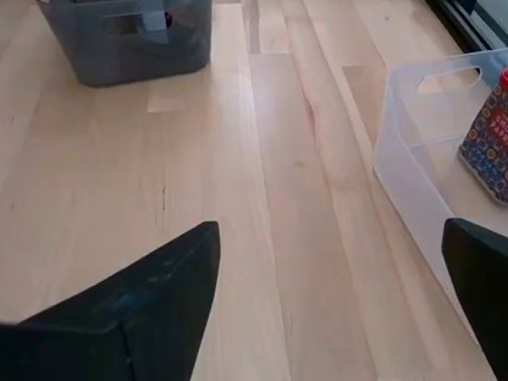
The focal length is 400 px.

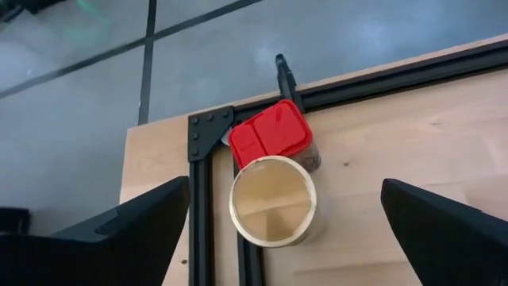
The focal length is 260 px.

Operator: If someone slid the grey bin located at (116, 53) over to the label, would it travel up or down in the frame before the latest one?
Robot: Down.
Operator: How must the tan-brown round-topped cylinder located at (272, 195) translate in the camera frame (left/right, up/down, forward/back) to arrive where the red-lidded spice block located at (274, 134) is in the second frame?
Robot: Right 0.4 cm; up 4.2 cm; forward 4.3 cm.
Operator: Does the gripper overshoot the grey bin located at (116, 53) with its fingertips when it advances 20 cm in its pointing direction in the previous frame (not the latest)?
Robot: No.
